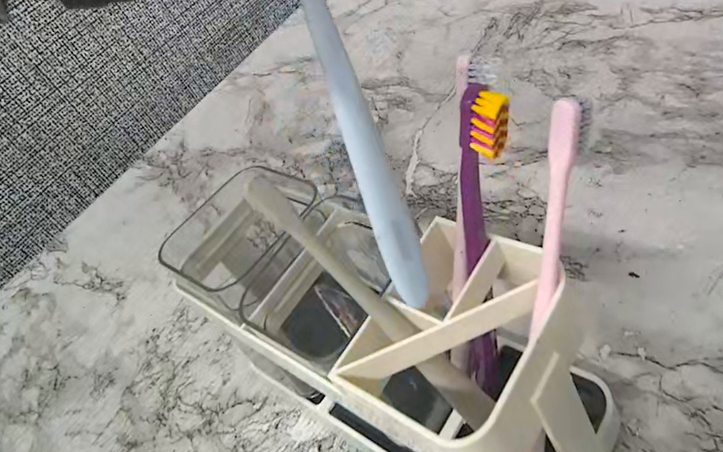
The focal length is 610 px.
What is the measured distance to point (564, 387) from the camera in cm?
23.5

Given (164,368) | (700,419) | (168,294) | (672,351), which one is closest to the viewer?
(700,419)

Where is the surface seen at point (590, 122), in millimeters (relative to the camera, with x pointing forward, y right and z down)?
(455, 181, -77)

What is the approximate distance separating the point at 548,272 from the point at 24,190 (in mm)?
668

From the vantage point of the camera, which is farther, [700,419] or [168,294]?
[168,294]

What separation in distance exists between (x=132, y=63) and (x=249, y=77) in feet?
0.438

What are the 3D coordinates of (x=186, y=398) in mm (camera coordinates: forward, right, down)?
(471, -120, 111)

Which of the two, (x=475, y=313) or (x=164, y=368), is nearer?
(x=475, y=313)

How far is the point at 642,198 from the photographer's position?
0.384 m

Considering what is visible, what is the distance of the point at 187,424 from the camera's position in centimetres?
45.5

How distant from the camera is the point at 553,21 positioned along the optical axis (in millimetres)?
572

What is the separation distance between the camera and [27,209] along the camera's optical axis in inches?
28.98

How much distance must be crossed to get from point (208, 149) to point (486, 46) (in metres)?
0.333

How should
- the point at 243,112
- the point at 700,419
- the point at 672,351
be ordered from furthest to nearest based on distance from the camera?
the point at 243,112, the point at 672,351, the point at 700,419

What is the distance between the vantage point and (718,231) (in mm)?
341

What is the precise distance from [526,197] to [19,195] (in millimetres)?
568

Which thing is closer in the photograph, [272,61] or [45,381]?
[45,381]

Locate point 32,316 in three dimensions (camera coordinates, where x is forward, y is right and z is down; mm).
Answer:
(648, -307, 76)

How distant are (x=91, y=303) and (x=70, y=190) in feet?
0.646

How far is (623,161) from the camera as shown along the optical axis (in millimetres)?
414

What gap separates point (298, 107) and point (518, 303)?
49.2cm

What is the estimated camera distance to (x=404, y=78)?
0.627 meters

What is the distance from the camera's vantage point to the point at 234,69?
837mm
